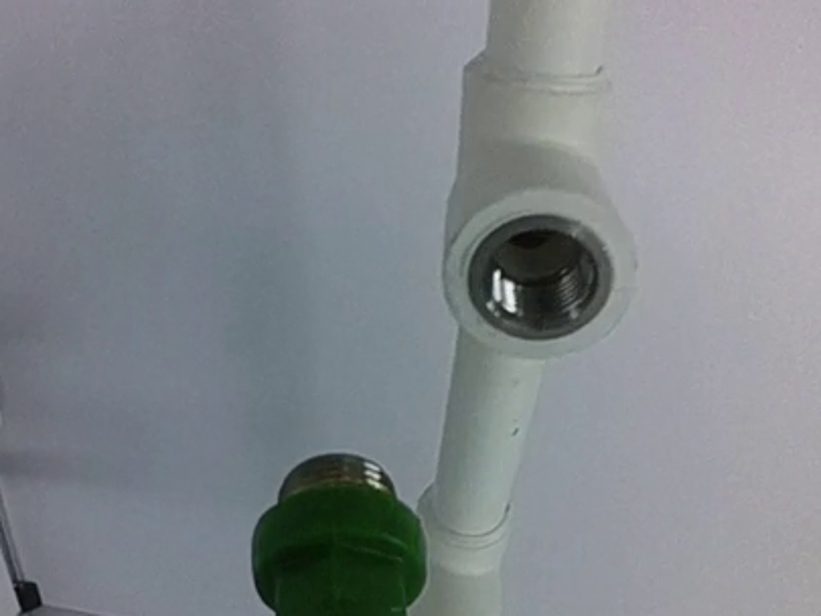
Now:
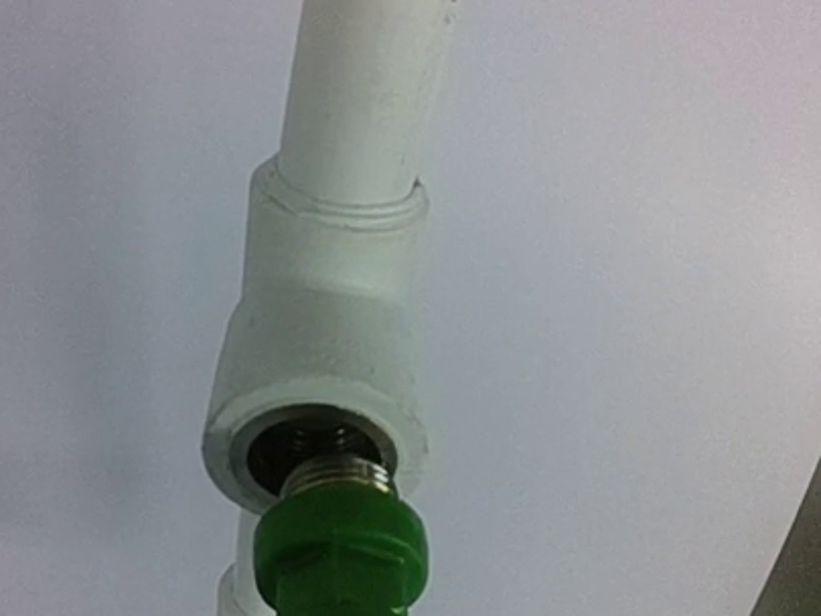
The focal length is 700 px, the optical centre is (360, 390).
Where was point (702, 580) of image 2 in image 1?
out of view
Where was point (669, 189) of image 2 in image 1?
[799, 149]
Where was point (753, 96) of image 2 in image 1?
out of view
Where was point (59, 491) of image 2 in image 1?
[233, 460]
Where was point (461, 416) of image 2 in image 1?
[615, 376]
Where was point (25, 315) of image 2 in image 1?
[199, 293]
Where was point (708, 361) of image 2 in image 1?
out of view
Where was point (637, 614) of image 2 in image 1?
[786, 577]
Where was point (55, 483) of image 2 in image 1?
[229, 452]
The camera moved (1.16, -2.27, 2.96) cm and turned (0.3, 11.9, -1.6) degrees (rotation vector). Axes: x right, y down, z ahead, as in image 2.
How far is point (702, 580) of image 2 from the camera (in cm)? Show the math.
Match in image 1: out of view, so can't triangulate
Depth ≈ 62.7 cm
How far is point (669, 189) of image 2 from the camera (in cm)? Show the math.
Match in image 1: (799, 149)
Lens distortion: too large to triangulate
Depth ≈ 46.0 cm
